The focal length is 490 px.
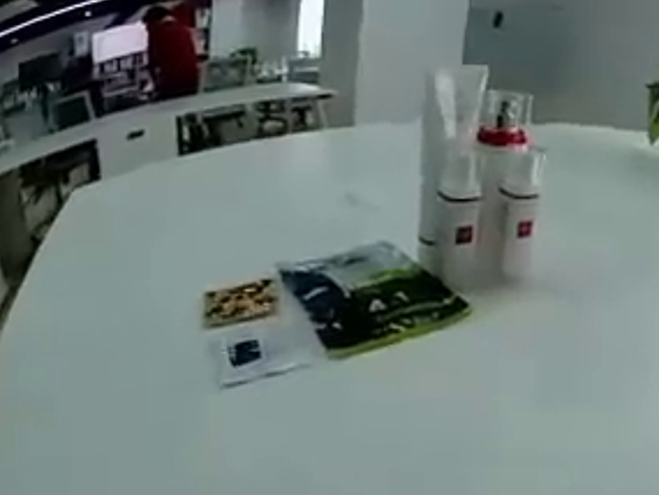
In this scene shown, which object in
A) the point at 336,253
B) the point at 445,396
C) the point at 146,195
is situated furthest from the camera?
the point at 146,195

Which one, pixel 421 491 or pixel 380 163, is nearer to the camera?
pixel 421 491

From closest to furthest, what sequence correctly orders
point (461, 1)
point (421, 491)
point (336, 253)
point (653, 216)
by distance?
point (421, 491) → point (336, 253) → point (653, 216) → point (461, 1)

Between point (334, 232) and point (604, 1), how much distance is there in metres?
2.857

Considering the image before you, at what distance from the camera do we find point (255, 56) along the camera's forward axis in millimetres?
5056

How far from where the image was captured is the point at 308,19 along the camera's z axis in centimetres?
520.1

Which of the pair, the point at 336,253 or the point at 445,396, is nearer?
the point at 445,396

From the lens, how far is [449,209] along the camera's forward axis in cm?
37.2

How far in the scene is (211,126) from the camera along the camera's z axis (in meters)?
4.053

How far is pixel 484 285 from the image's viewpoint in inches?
15.87

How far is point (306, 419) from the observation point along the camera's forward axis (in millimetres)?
274

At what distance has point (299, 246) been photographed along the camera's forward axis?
510 mm

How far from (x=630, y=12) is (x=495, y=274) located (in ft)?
9.080

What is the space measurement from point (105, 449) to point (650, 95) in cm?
127.9

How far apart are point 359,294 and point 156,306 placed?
0.188 metres

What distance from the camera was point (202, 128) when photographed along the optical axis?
13.295 feet

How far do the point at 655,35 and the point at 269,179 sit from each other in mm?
2505

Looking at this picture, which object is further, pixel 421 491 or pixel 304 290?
pixel 304 290

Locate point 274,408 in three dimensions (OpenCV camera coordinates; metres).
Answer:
(-0.036, 0.094, 0.287)

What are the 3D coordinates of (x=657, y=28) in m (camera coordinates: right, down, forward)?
(1.612, -1.377, 2.113)

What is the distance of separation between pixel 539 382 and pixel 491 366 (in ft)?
0.114

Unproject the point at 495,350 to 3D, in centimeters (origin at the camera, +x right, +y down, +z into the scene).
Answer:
(11.4, 7.0, 31.6)

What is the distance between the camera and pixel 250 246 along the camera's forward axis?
20.69 inches
